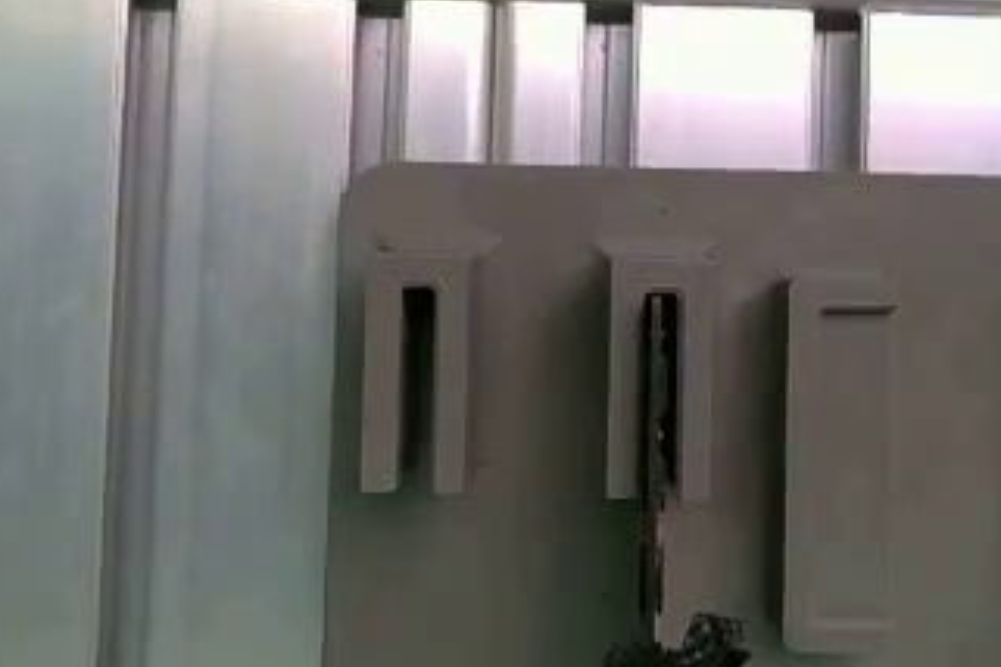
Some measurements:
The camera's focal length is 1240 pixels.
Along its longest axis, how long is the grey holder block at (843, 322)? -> Around 2.3 inches
